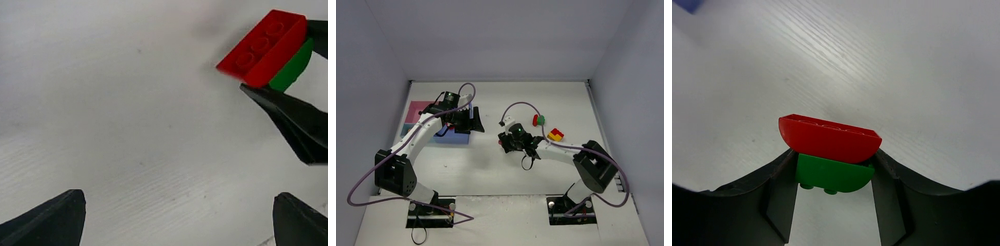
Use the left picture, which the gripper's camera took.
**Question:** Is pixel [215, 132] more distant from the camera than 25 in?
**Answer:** Nope

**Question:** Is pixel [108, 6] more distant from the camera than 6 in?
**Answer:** Yep

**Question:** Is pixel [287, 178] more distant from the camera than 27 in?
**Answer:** Nope

